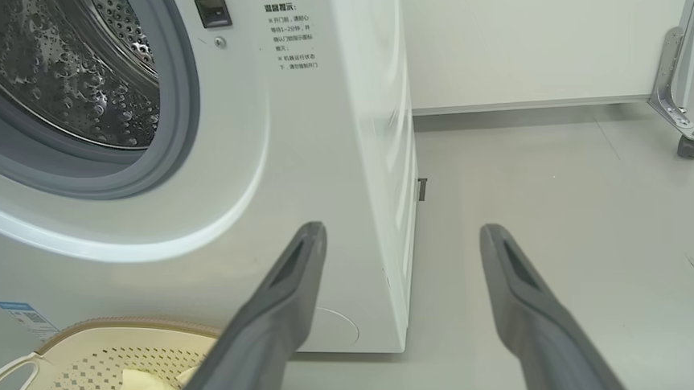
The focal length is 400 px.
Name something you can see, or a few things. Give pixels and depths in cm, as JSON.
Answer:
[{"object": "caster", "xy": [689, 145], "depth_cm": 71.7}, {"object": "white washing machine", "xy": [347, 151], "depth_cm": 31.6}, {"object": "cream basket", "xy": [67, 383], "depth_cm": 49.6}]

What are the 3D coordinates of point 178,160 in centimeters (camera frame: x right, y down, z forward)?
(-14.9, -3.1, 37.3)

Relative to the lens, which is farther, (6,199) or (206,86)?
(6,199)

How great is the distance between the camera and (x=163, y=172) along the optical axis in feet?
1.253

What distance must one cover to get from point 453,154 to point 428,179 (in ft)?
0.365

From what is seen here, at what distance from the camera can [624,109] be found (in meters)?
0.919

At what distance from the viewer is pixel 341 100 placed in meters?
0.290

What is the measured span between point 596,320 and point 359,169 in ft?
1.376

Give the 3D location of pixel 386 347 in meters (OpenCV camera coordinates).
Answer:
(0.050, 0.190, 0.493)

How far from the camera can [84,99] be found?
22.30 inches

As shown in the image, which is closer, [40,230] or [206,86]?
[206,86]

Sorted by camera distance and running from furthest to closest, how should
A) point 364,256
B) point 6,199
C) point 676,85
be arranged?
point 676,85
point 6,199
point 364,256

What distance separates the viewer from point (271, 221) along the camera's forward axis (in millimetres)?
379

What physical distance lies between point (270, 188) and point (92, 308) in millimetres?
340

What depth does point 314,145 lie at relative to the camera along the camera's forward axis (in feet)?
1.044

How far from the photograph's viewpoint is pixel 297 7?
10.05 inches

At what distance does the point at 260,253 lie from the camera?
41.1cm

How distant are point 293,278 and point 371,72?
28.7 centimetres
